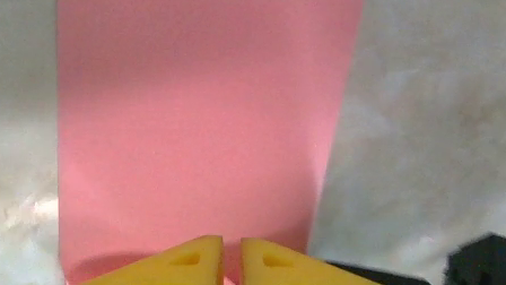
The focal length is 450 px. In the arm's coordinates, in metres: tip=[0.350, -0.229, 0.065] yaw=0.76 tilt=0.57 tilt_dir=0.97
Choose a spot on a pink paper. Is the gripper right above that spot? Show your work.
Pink paper: pixel (202, 78)
Going straight down, the gripper lands at: (143, 163)
Gap right in the image ~ 0.020 m
Gap up in the image ~ 0.024 m
Image right, in the arm's axes = (cos(yaw), sin(yaw)) = (cos(0.76), sin(0.76)) = (0.725, 0.689)
Image up, in the arm's axes = (-sin(yaw), cos(yaw)) = (-0.689, 0.725)
Move = gap right * image right + gap up * image up = 0.020 * (0.725, 0.689) + 0.024 * (-0.689, 0.725) = (-0.002, 0.031) m
Target = tip + move = (0.350, -0.229) + (-0.002, 0.031) = (0.348, -0.198) m
Length of the move = sqrt((-0.002)**2 + 0.031**2) = 0.031 m
Lined up (within 0.02 m)? 0.031 >= 0.02, so no
